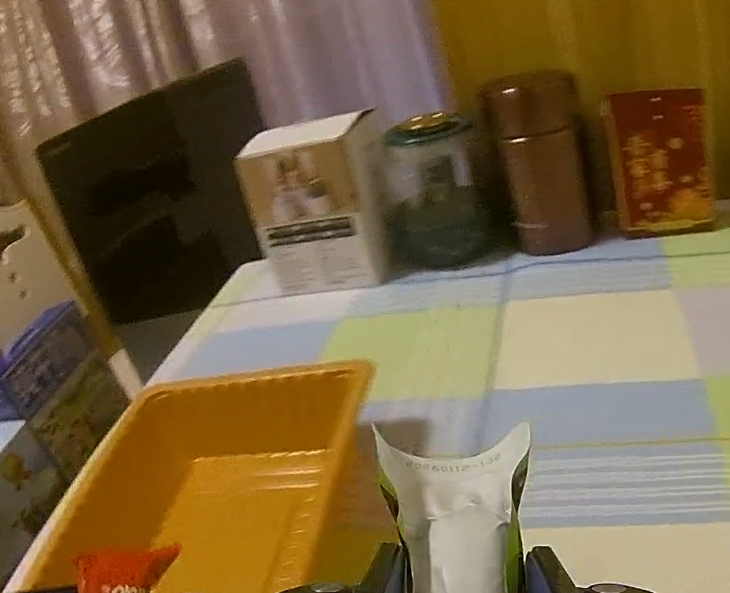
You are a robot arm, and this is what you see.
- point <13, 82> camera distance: 184.4 cm
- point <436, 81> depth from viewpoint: 154.3 cm
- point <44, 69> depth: 178.7 cm
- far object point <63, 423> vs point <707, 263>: Point <63, 423>
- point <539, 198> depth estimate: 66.9 cm
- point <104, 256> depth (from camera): 108.3 cm
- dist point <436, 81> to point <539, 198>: 97.9 cm
